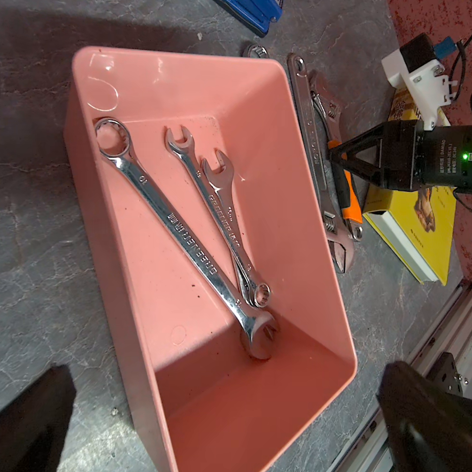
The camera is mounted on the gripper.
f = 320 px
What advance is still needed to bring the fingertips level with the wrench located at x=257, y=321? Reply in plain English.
Approximately 5.6 inches.
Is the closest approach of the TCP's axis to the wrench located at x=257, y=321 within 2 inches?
No
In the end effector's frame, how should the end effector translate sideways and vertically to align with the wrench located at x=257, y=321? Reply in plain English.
It's 1.0 inches to the right and 5.2 inches down in the gripper's frame.
